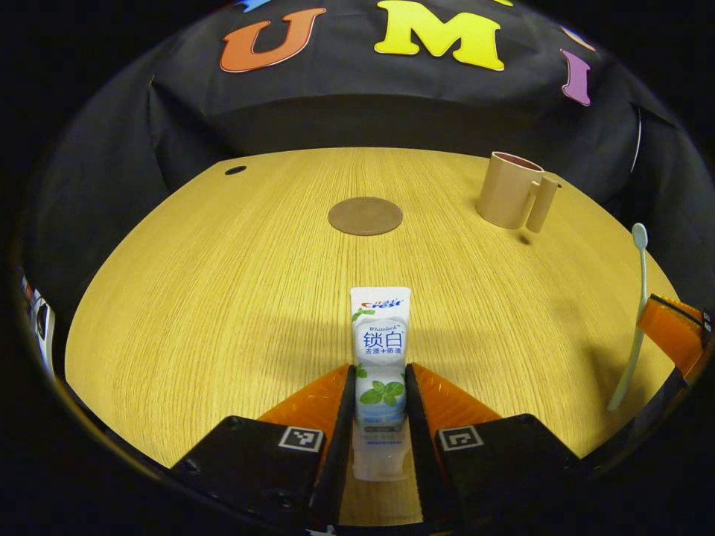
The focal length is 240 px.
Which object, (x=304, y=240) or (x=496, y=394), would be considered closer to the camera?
(x=496, y=394)

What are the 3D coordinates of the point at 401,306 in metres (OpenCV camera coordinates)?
(0.025, 0.025, 0.135)

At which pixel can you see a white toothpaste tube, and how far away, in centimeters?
(380, 356), 12.7 centimeters

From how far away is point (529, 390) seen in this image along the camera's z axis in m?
0.117

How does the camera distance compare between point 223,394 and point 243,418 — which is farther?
point 223,394

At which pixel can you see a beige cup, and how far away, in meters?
[509, 190], 0.222 meters

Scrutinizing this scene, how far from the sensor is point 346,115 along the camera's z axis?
0.464 m

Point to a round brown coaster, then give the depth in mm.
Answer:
(365, 216), 288 mm

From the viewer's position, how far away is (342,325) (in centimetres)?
17.4

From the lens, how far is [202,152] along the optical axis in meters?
0.495

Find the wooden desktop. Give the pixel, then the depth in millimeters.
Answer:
(221, 298), 192 millimeters

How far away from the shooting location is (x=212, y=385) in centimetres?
13.1

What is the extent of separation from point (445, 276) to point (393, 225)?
0.100m

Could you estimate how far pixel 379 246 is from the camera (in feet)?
0.805

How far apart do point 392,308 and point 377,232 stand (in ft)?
0.476

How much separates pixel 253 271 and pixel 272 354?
0.101 m

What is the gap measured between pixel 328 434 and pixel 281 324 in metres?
0.115

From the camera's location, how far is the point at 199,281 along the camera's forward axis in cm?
20.8

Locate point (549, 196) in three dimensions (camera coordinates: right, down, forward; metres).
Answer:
(0.200, -0.088, 0.180)

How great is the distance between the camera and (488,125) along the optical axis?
17.70 inches

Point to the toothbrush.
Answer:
[635, 348]
